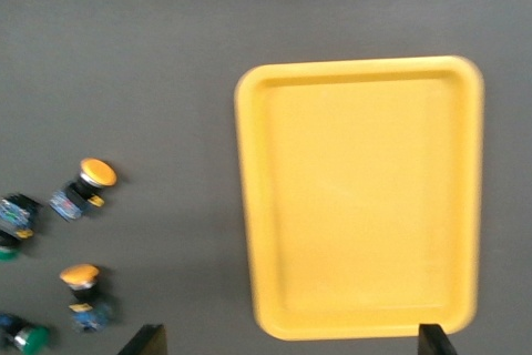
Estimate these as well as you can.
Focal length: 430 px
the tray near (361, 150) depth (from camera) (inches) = 20
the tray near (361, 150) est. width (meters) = 0.27
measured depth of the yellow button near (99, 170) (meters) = 0.50
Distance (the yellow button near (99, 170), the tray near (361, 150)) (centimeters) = 31
